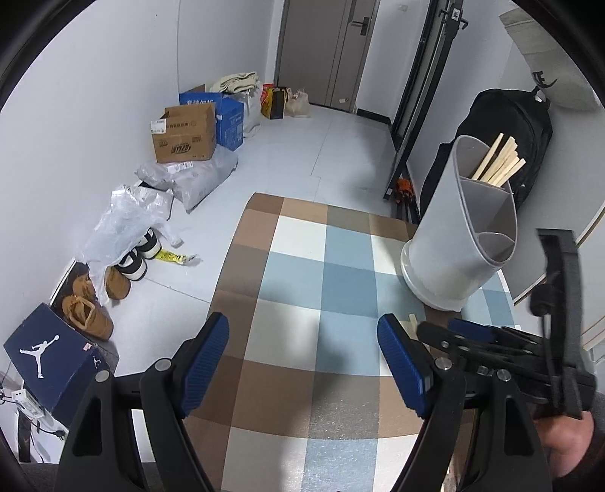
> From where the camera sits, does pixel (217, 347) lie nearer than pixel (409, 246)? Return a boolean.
true
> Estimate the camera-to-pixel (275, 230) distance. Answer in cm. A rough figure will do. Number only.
29
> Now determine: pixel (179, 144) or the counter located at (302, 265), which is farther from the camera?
pixel (179, 144)
